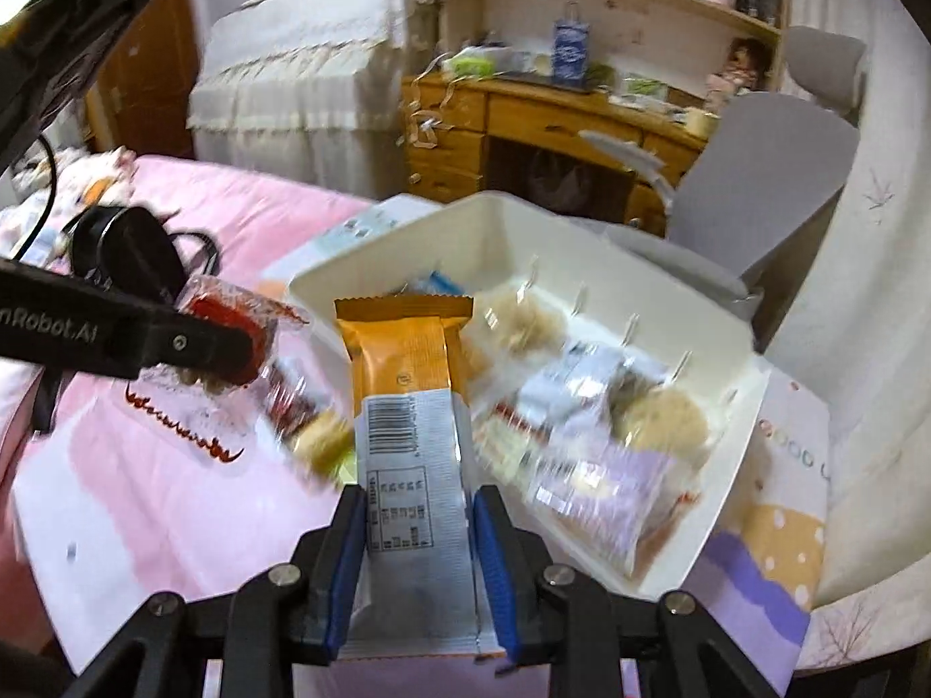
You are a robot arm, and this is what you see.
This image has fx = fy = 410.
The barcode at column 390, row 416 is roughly 1.6 cm across.
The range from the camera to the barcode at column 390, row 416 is 13.4 cm.
